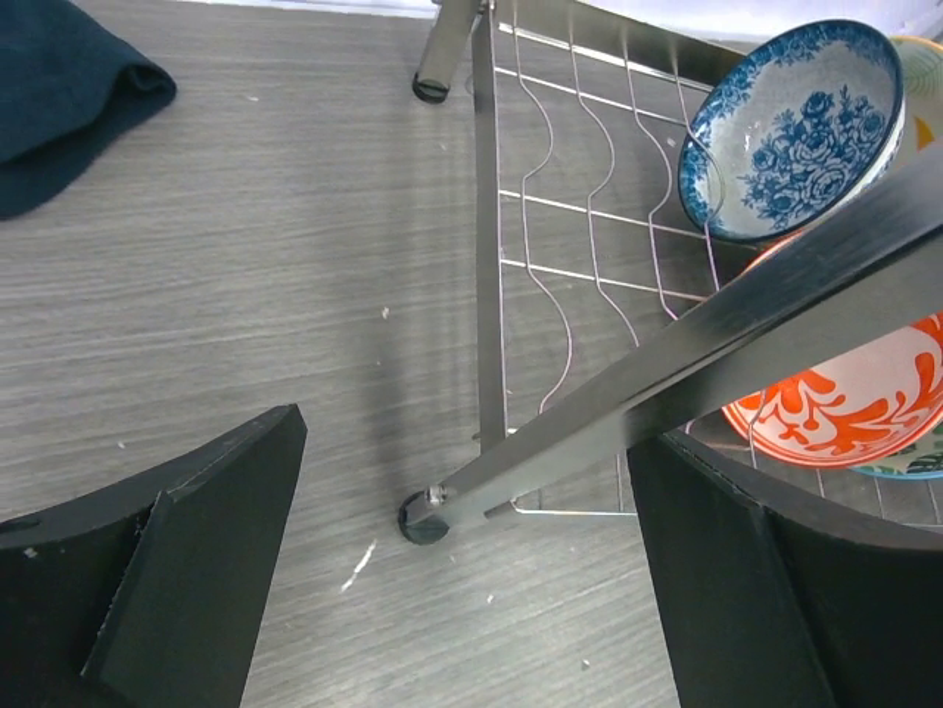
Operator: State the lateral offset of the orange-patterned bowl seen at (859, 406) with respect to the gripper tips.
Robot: Roughly 182 millimetres to the right for the orange-patterned bowl seen at (859, 406).
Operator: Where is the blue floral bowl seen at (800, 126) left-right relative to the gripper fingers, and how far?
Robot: Looks like 188 millimetres to the right.
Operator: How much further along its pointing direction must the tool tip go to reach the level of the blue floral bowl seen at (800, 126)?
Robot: The blue floral bowl seen at (800, 126): 226 millimetres.
